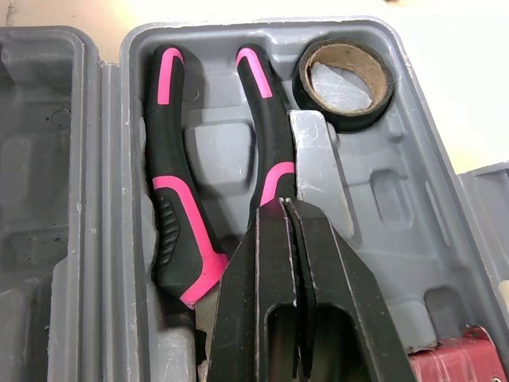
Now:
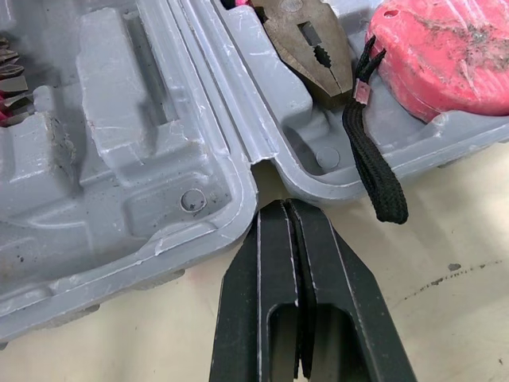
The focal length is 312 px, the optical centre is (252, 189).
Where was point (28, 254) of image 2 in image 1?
out of view
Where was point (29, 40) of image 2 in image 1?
out of view
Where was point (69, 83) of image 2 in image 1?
out of view
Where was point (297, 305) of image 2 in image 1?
on the gripper
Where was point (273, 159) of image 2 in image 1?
out of view
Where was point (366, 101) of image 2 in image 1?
out of view
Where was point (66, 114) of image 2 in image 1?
out of view
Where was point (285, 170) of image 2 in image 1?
out of view
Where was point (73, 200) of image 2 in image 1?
out of view
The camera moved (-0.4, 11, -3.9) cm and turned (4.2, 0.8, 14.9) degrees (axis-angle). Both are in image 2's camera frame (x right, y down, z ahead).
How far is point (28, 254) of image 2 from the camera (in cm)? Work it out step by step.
In image 1: out of view, so can't triangulate
Estimated depth ≈ 9.8 cm
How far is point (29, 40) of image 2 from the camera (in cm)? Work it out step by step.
In image 1: out of view, so can't triangulate
Estimated depth ≈ 12.5 cm
